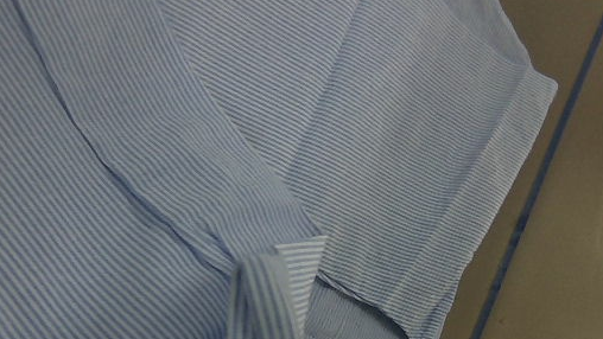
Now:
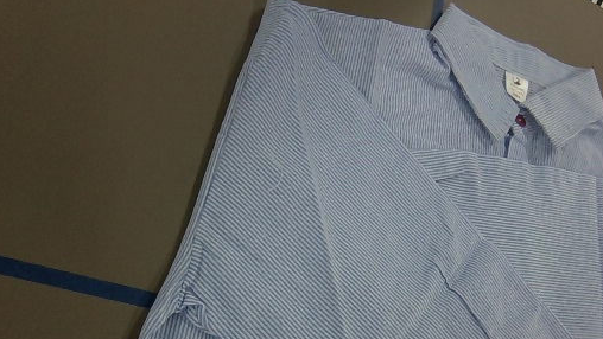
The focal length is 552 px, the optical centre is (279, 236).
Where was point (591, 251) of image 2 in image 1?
[323, 47]
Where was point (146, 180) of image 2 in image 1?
out of view
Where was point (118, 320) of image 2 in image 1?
out of view
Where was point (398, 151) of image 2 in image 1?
out of view
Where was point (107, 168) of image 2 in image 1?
out of view
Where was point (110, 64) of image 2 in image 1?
out of view
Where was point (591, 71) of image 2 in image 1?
out of view
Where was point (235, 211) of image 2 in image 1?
out of view
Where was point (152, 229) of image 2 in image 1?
out of view
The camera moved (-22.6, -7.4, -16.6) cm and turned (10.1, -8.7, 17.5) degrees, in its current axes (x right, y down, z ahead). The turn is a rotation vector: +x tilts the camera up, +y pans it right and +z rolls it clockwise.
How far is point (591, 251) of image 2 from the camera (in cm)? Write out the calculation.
Match in image 1: (323, 47)
Lens distortion: small
Without the rotation = (323, 47) rotated by (-10.1, 8.7, -17.5) degrees = (361, 130)
Shift in x = 361 - 591 = -230 px
Pixels from centre = 361 - 279 = 82 px
Depth = (focal length * move right - pixels from centre * move ahead) / shift = (552 * (-22.6) - 82 * (-16.6)) / (-230) = (-12475.2 - (-1361.2)) / (-230) = -11114 / (-230) = 48.3 cm
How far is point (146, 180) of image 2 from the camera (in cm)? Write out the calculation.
Match in image 1: out of view, so can't triangulate
Estimated depth: about 34.7 cm
